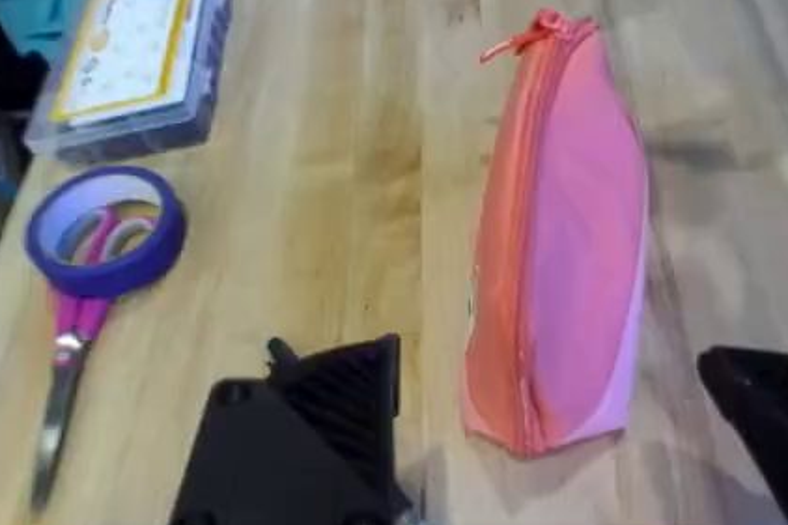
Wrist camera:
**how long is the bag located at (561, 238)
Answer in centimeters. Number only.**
21.3

